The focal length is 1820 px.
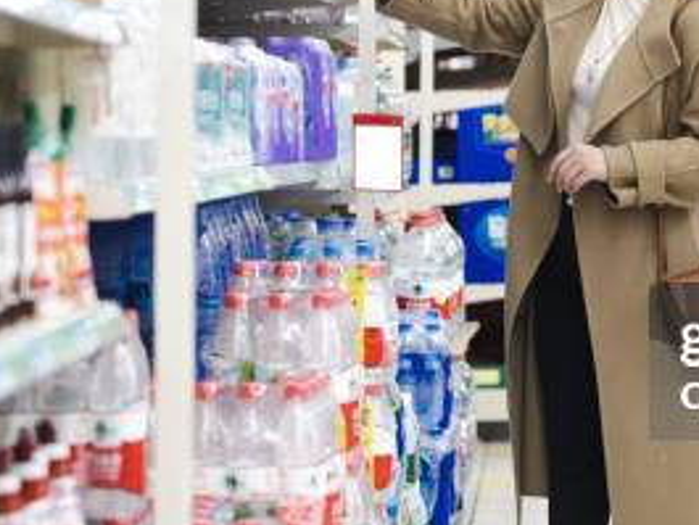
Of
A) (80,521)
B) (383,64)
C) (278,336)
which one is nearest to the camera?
(80,521)

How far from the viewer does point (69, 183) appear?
2.20 meters

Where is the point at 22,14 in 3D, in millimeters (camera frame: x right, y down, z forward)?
(-327, -249, 1847)

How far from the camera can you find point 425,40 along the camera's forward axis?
263 inches

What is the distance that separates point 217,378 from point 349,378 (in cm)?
24

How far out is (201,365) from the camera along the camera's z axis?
3.24 metres

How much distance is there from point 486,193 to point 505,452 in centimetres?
101

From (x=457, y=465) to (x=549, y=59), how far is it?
1.73 meters

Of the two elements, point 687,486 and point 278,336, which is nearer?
point 278,336

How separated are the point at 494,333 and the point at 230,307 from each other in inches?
169

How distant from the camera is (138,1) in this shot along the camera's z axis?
2.63 m

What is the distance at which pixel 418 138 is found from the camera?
7.01 metres

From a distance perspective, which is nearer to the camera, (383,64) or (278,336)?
(278,336)

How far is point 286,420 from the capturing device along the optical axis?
2.91m

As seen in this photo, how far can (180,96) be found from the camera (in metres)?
2.34

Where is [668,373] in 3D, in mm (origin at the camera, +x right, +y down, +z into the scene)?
(660, 230, 3737)

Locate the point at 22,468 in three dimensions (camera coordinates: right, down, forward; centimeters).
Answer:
(-37, 24, 214)

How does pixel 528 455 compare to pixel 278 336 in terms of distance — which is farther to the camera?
pixel 528 455

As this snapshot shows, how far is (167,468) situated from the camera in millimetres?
2362

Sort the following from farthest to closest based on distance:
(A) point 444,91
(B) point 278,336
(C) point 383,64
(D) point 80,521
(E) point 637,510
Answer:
(A) point 444,91 → (C) point 383,64 → (E) point 637,510 → (B) point 278,336 → (D) point 80,521

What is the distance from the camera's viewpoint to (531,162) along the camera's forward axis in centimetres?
393

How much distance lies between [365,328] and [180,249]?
1.37m

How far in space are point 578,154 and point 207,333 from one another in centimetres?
84
